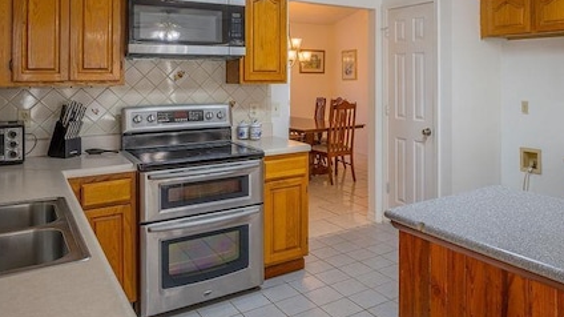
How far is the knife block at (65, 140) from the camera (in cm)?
286.9
